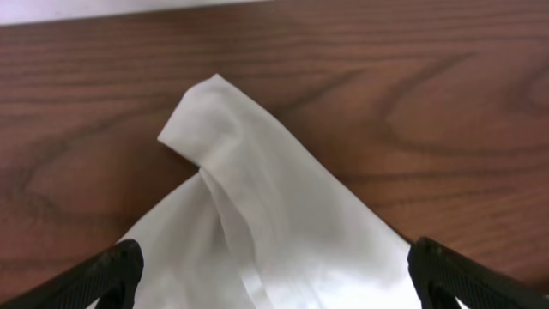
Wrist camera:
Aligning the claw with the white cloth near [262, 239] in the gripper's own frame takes 0.6 cm to the left and 2.7 cm down.
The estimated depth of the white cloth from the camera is 13.9 cm.
